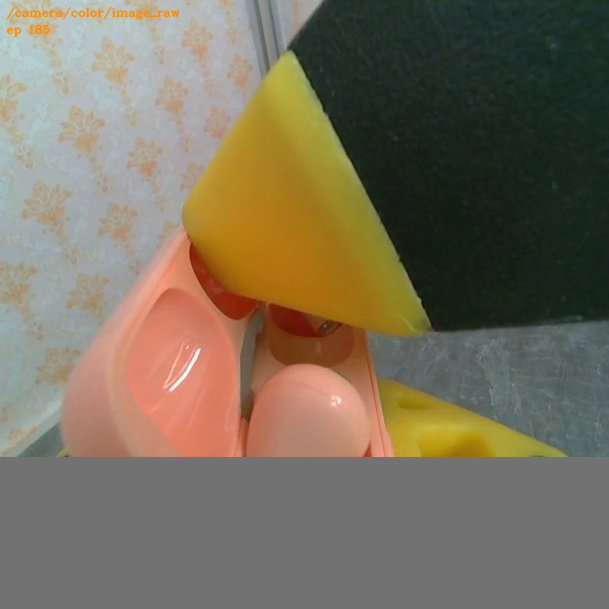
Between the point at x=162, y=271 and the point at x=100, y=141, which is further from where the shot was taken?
the point at x=100, y=141

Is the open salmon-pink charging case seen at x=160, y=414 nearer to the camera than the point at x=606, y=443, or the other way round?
the open salmon-pink charging case seen at x=160, y=414

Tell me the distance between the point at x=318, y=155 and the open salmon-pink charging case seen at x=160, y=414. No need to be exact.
36 mm

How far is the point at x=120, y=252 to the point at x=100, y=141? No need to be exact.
145 mm

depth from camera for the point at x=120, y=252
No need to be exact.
605 mm

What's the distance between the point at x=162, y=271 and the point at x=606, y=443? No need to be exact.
480 mm

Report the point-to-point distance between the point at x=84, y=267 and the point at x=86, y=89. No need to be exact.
215 mm

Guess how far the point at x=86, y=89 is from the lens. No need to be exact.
536 mm

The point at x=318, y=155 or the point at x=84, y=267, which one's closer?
the point at x=318, y=155

